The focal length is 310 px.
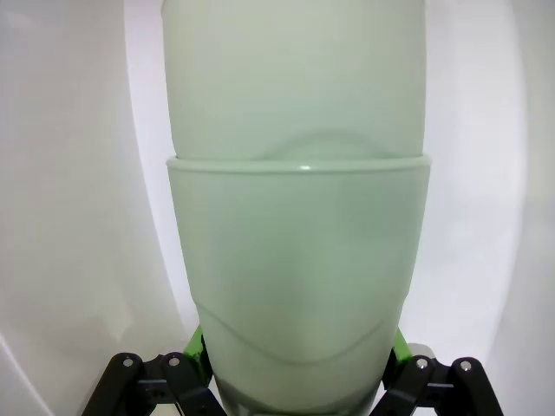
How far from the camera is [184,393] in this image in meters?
0.077

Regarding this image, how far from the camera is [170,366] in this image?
87 millimetres

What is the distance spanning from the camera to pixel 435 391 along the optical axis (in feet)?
0.260

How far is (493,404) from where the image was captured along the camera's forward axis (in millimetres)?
64

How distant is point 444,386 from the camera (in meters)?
0.079
